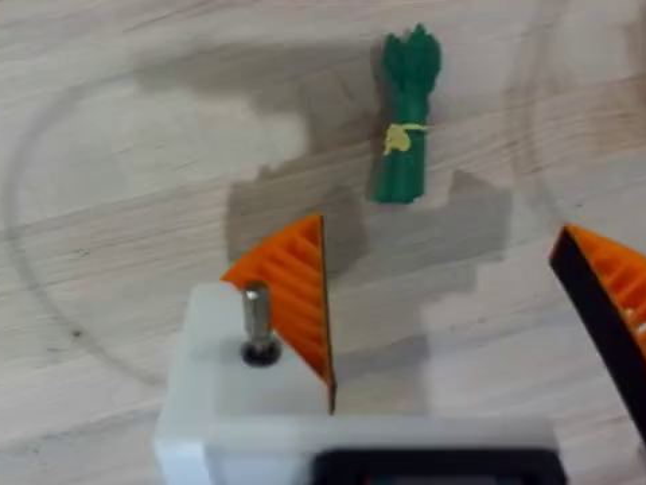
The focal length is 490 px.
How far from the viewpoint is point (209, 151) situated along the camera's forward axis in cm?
30.9

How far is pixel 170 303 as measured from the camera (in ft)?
1.036

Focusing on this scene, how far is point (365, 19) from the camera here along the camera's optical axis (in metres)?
0.312

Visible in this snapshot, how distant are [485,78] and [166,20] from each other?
0.671 ft

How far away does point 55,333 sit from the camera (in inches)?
12.25

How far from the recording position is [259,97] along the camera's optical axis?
1.015 ft

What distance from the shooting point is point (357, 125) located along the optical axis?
316 mm

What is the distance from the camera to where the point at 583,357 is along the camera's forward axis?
34.7 cm

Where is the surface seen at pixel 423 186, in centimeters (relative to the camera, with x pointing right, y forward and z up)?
(6.3, 30.6, 3.5)

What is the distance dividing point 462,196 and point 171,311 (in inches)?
8.09

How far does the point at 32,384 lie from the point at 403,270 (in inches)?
9.87

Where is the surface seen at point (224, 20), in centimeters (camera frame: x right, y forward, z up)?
(-6.1, 30.3, 13.6)

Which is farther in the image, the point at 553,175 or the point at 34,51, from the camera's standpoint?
the point at 553,175

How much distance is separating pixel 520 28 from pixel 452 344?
0.213 m

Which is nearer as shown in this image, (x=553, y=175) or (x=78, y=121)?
(x=78, y=121)

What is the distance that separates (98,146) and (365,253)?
0.180m

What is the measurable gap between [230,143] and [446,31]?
0.511ft

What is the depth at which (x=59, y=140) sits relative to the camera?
0.985 ft

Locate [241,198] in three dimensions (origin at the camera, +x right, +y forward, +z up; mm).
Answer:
(-52, 314, 28)

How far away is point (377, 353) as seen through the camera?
1.091 feet
